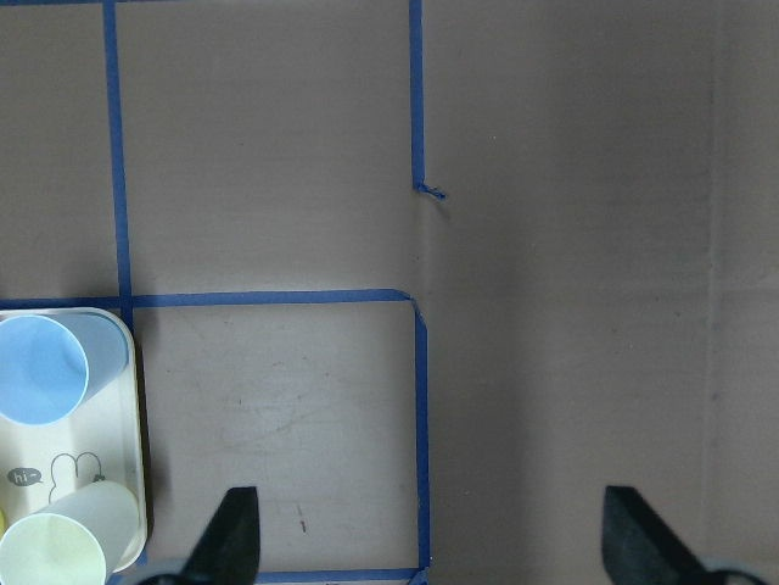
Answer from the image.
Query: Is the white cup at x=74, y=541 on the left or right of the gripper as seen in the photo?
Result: Left.
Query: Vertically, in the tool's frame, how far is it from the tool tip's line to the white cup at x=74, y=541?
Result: Down 7.3 inches.
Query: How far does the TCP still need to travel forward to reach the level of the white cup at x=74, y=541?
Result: About 11.6 inches.
